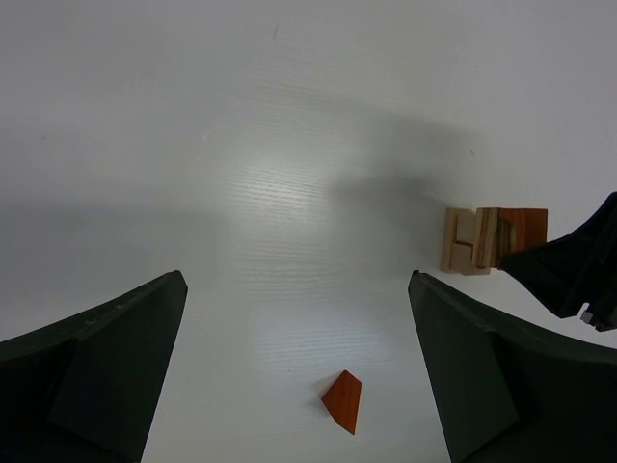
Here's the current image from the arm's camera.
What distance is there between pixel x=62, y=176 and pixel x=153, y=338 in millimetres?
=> approx. 247 mm
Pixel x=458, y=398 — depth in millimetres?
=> approx. 99 mm
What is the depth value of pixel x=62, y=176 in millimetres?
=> approx. 300 mm
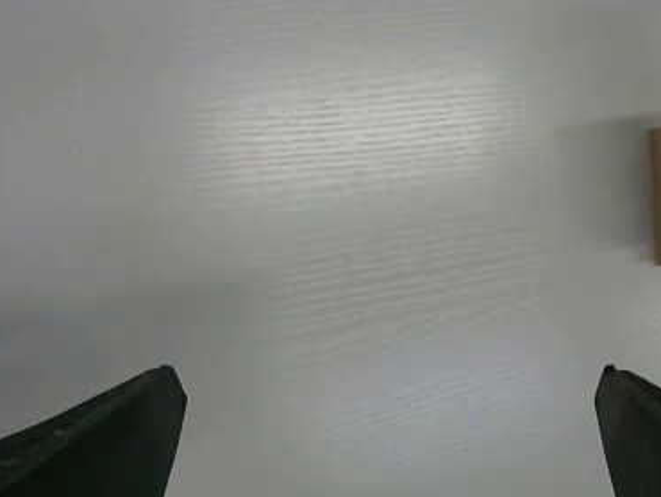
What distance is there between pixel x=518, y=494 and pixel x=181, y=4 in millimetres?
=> approx. 285 mm
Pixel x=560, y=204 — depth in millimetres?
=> approx. 345 mm
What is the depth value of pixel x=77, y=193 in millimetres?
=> approx. 280 mm
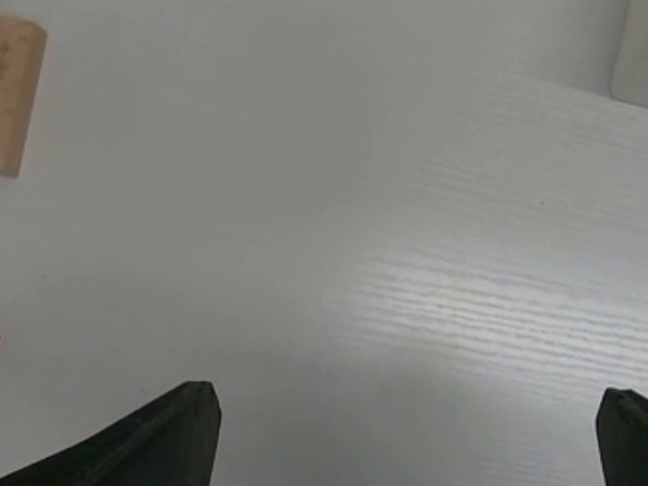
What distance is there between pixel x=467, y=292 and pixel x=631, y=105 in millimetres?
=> approx. 123 mm
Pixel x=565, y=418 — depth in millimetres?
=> approx. 342 mm
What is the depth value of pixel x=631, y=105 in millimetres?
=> approx. 358 mm
